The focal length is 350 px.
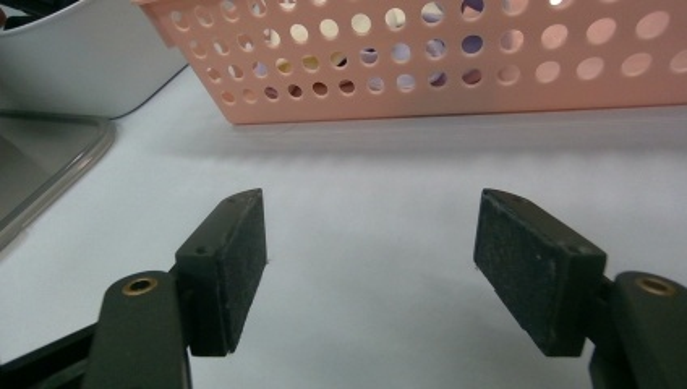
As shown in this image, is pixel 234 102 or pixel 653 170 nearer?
pixel 653 170

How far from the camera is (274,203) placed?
0.555 ft

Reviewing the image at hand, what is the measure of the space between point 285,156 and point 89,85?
0.177m

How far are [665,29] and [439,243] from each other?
109 millimetres

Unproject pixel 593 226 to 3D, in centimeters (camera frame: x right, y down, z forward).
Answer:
(8.6, 1.1, 12.0)

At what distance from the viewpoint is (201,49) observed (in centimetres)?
18.6

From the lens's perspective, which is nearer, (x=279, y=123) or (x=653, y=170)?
(x=653, y=170)

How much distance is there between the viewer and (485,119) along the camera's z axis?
16.9 cm

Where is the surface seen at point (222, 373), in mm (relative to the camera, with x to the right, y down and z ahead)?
(-41, 62, 121)

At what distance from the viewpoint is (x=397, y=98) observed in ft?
0.574

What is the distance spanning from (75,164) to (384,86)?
21.6 centimetres

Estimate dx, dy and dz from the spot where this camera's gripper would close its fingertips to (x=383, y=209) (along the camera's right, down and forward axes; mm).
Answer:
(8, 0, 37)

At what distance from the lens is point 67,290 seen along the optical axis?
168 mm

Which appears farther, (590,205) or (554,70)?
(554,70)

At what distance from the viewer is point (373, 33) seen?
0.497 feet

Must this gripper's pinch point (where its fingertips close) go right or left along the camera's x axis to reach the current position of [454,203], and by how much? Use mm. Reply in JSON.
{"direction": "right", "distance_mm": 36}

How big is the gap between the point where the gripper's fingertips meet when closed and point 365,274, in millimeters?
30

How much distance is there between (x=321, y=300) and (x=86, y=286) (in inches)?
4.75

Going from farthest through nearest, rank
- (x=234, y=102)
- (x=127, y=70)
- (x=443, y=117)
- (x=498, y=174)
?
(x=127, y=70) → (x=234, y=102) → (x=443, y=117) → (x=498, y=174)

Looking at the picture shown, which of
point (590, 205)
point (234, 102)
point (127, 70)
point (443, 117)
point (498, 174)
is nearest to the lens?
point (590, 205)

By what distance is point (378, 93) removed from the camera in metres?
0.176

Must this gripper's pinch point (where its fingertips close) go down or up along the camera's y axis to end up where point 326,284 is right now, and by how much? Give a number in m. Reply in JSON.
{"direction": "down", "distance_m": 0.027}

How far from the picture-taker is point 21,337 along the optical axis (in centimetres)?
15.6

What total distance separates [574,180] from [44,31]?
0.311 meters

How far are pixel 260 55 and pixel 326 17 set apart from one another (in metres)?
0.043

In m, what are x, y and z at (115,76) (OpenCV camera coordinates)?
(-0.170, -0.088, 0.262)

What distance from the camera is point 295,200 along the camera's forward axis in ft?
0.548
